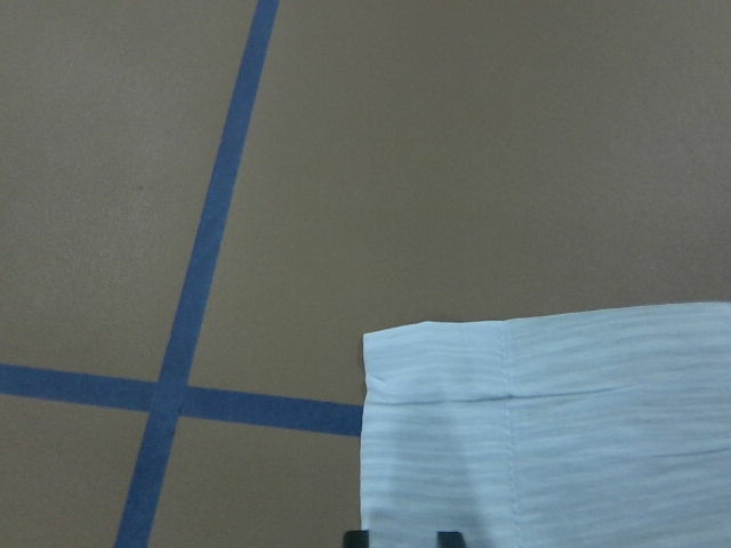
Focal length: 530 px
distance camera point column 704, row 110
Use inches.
About 8.6 inches.
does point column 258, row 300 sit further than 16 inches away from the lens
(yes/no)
No.
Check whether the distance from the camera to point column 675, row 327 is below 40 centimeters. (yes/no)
Yes.
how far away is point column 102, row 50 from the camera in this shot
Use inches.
About 9.2 inches.
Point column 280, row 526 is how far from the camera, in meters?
About 0.161 meters.
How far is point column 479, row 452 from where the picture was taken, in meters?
About 0.167 meters.
